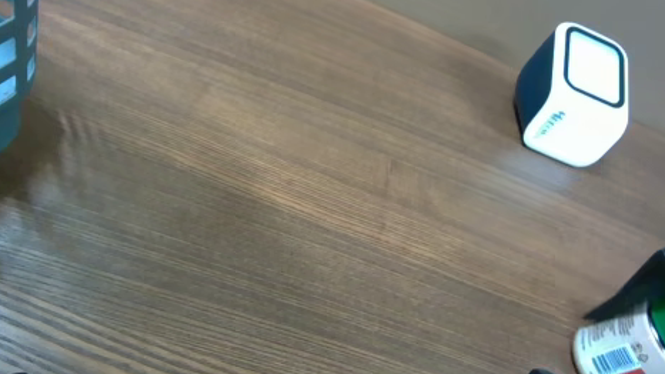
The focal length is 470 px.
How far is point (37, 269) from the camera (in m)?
0.242
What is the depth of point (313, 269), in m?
0.299
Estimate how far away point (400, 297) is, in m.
0.309
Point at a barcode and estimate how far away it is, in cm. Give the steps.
Location: (615, 361)
Edges: (596, 368), (634, 355)
Size in pixels = √((634 - 596)² + (368 - 355)²) = 40 px
Actual size ≈ 2.5 cm
Distance = focal length × actual size / size in pixels = 470 × 2.5 / 40 = 29.4 cm
